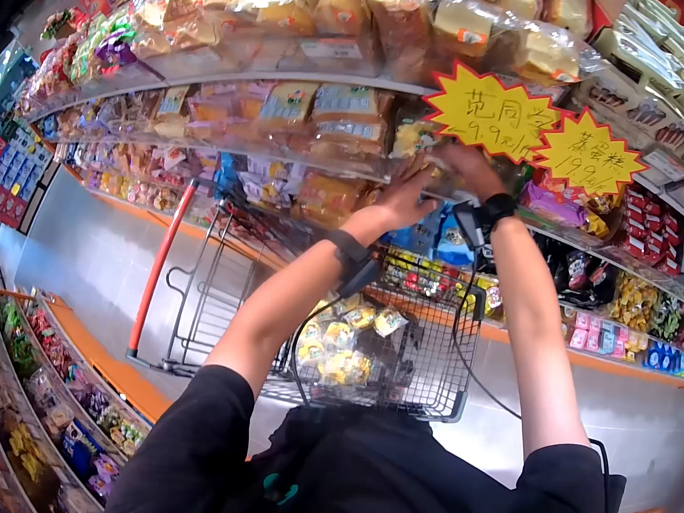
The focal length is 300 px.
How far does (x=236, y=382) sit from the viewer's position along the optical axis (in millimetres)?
246

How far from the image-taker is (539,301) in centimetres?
28.4

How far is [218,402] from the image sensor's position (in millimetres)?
215

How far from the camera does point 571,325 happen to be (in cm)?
81.3

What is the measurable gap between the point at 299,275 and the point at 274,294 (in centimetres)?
4.0

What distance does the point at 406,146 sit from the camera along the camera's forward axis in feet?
1.617

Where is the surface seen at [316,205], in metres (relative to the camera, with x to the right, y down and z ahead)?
(-0.068, -0.137, 0.779)

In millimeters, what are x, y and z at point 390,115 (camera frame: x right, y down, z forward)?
(88, -251, 479)

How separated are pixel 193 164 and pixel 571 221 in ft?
3.854

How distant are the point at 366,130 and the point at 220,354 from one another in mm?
406

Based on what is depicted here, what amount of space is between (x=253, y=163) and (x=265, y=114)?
40.8 cm

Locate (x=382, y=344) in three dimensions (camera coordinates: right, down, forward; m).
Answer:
(0.221, 0.481, 1.545)

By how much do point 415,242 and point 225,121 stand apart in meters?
0.534

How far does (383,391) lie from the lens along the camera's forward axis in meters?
1.364

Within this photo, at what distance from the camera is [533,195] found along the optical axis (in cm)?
43.5

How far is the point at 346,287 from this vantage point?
411 mm

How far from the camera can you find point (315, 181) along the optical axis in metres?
0.767
